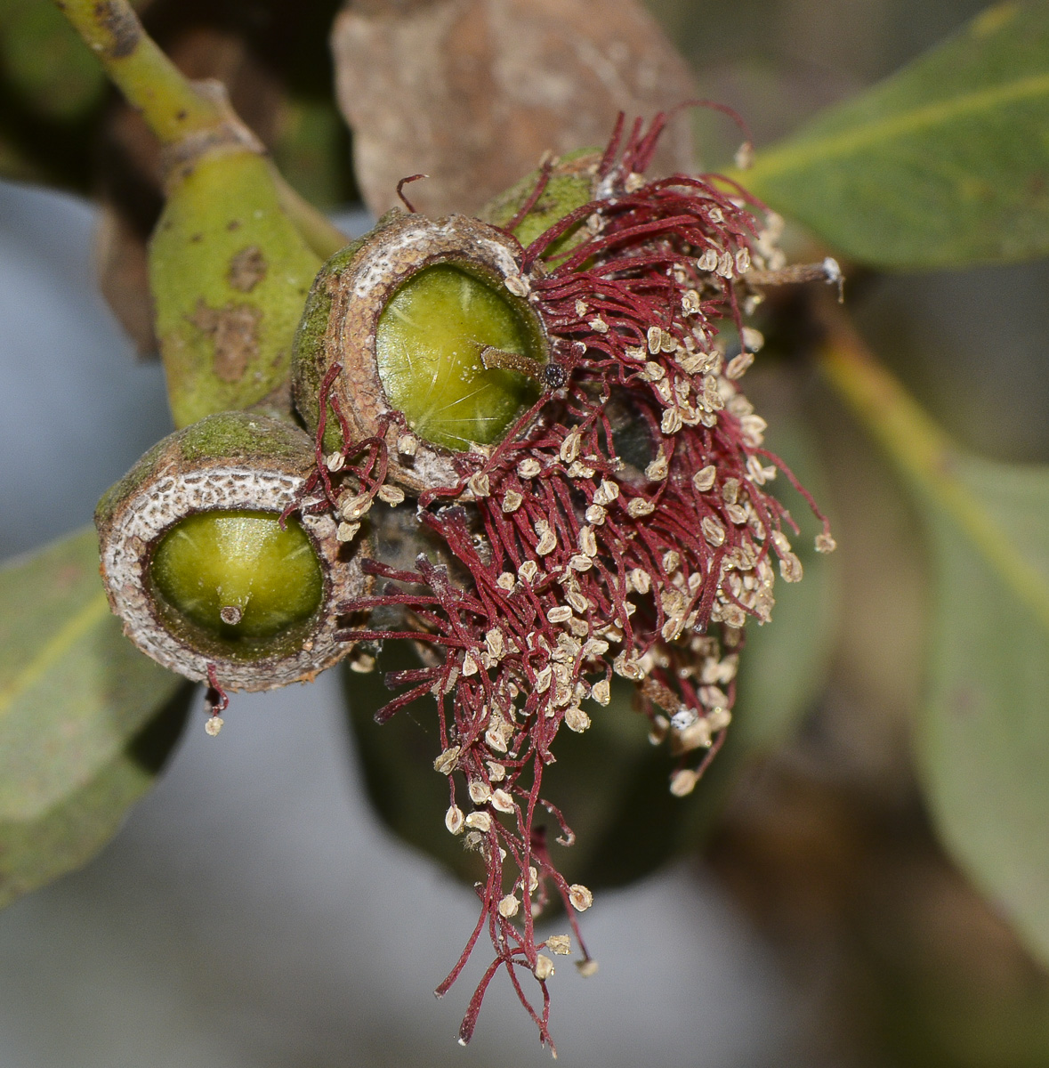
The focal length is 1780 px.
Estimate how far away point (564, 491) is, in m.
0.096
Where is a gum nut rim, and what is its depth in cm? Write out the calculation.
Location: (374, 295)
Edge pixels: (389, 477), (445, 217)
Size in the image = √((445 − 389)² + (477 − 217)²) = 266 px
True size ≈ 1.3 cm
Depth = focal length × true size ÷ size in the image = 1780 × 1.3 ÷ 266 = 8.7 cm
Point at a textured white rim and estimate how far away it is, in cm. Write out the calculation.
Location: (211, 497)
Edge pixels: (117, 514), (350, 645)
Size in the image = √((350 − 117)² + (645 − 514)²) = 267 px
True size ≈ 1.4 cm
Depth = focal length × true size ÷ size in the image = 1780 × 1.4 ÷ 267 = 9.3 cm
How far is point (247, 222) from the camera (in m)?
0.100
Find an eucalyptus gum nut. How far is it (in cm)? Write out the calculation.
Location: (249, 560)
Edge pixels: (165, 438), (294, 682)
Size in the image = √((294 − 165)² + (682 − 438)²) = 276 px
True size ≈ 1.4 cm
Depth = focal length × true size ÷ size in the image = 1780 × 1.4 ÷ 276 = 9.0 cm
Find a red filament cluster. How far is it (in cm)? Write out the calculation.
Location: (591, 533)
Edge pixels: (463, 1039), (661, 123)
Size in the image = √((661 − 463)² + (1039 − 123)²) = 937 px
True size ≈ 5.1 cm
Depth = focal length × true size ÷ size in the image = 1780 × 5.1 ÷ 937 = 9.7 cm
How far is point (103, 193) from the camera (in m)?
0.131
